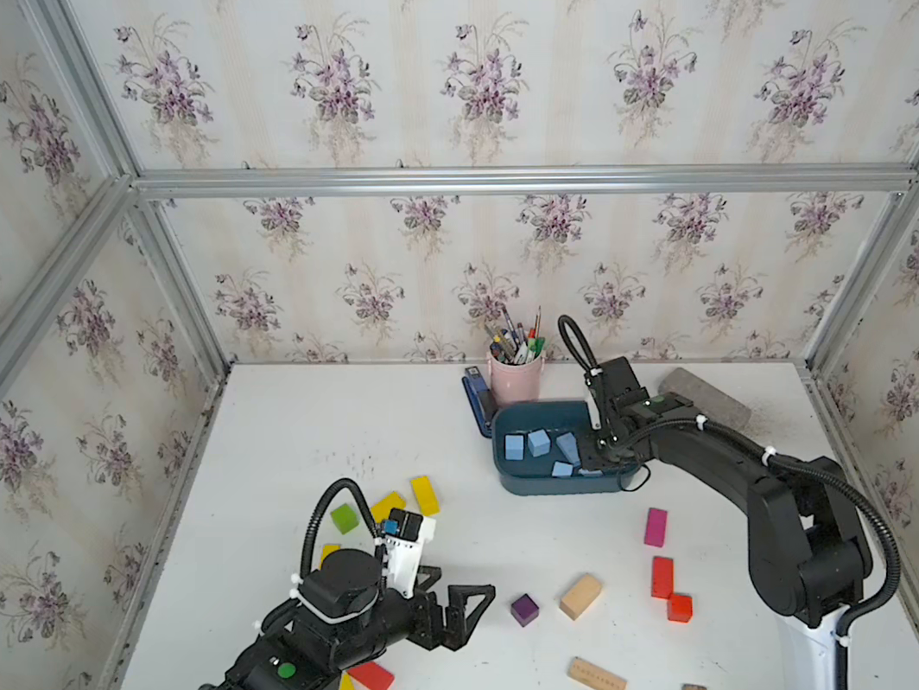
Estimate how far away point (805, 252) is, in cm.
110.2
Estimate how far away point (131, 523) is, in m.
0.979
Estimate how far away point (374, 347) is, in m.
1.229
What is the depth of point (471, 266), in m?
1.112
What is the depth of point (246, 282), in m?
1.118
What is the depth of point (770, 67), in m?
0.883
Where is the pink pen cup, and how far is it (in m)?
(509, 384), 1.132 m
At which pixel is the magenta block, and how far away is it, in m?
(655, 521), 0.994 m
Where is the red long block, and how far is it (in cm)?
(662, 566), 95.3 cm
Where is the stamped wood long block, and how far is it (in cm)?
(583, 672), 84.4 cm
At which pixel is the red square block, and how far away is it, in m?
(680, 607), 0.902 m
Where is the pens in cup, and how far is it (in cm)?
(514, 347), 112.5 cm
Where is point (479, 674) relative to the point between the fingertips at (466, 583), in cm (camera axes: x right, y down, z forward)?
1.3, 14.7, 8.9
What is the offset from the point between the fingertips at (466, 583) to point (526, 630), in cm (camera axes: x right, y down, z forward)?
7.7, 9.8, 12.2
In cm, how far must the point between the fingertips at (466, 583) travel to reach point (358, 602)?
20.5
